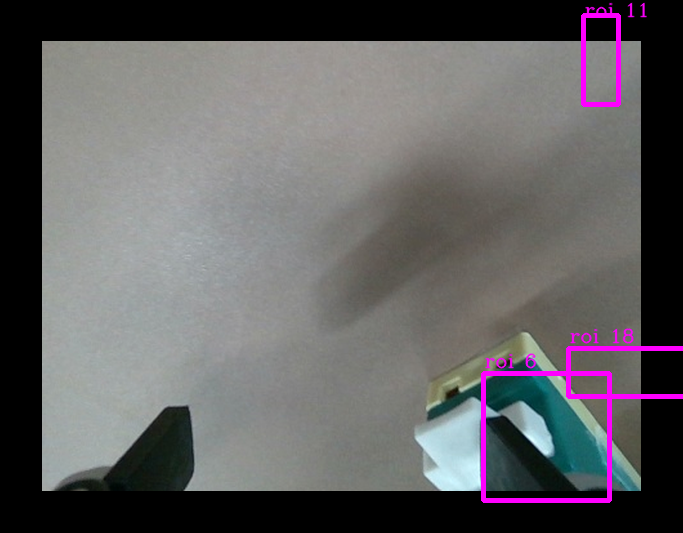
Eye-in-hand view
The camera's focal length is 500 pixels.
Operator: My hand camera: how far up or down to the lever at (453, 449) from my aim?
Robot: Down 5 mm.
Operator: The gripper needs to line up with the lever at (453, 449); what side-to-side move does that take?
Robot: Right 35 mm.
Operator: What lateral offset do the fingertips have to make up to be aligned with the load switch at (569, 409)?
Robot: Right 77 mm.
